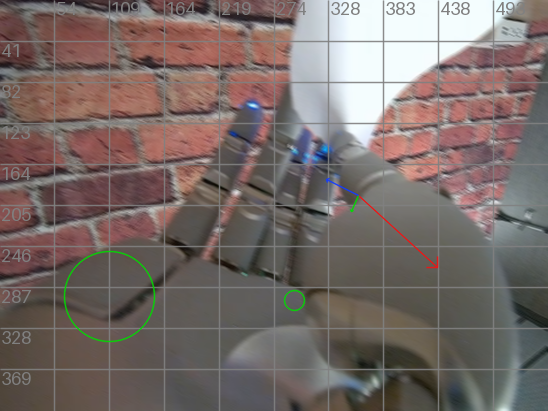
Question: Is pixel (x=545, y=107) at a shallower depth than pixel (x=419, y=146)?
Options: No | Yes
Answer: No

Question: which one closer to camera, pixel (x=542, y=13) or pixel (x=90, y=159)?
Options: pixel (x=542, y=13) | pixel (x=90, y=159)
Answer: pixel (x=90, y=159)

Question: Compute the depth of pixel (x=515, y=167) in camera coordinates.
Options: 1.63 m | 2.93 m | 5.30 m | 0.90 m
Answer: 1.63 m

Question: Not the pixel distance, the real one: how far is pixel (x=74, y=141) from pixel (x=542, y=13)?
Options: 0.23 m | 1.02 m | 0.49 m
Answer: 1.02 m

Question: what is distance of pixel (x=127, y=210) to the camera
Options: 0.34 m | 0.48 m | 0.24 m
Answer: 0.48 m

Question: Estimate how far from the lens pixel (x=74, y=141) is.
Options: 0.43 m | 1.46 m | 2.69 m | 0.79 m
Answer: 0.43 m

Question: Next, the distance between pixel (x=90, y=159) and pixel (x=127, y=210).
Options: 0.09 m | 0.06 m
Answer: 0.09 m

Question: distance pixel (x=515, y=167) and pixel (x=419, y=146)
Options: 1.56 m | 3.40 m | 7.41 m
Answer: 1.56 m

